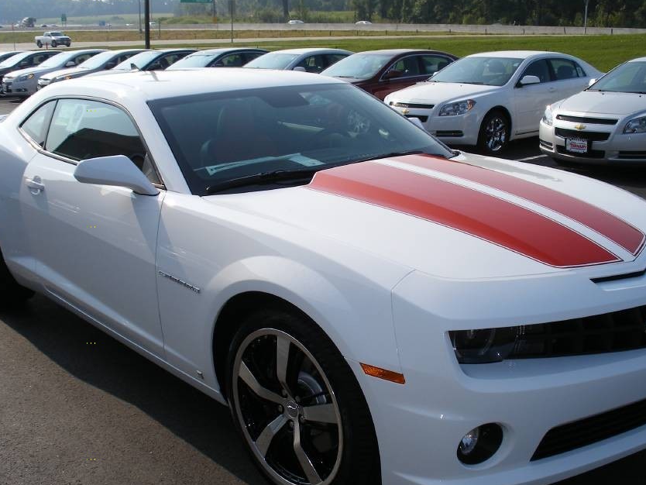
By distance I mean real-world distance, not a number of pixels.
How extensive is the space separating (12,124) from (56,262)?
1237 millimetres

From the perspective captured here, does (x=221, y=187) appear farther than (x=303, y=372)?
Yes

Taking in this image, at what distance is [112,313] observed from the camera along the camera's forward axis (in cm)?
374

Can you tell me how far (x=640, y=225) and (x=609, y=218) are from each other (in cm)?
15

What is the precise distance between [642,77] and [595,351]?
9.05m

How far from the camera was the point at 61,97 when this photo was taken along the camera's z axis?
4.48 m

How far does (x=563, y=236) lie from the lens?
280cm

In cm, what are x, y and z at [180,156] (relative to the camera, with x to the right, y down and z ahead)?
(-64, -38, 347)

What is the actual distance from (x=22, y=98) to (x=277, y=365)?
25859 millimetres

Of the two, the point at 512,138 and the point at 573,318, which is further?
the point at 512,138

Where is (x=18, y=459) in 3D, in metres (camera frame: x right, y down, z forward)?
(-1.31, 0.93, 3.30)

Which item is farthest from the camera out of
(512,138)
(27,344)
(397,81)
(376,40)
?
(376,40)

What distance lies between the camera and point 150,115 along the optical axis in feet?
11.9

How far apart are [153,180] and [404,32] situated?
2633 inches

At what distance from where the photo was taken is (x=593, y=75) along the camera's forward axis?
13.6 meters

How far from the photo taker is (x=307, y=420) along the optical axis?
109 inches

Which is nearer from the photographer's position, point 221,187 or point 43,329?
point 221,187

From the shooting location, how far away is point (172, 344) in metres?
3.35

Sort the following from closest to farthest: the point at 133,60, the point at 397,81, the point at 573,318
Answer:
the point at 573,318 → the point at 397,81 → the point at 133,60

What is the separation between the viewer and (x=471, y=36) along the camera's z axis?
55500 millimetres

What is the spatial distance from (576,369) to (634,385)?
0.26m

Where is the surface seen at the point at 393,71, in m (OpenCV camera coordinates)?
(1.30, -3.17, 14.33)

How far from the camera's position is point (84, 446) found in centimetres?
340
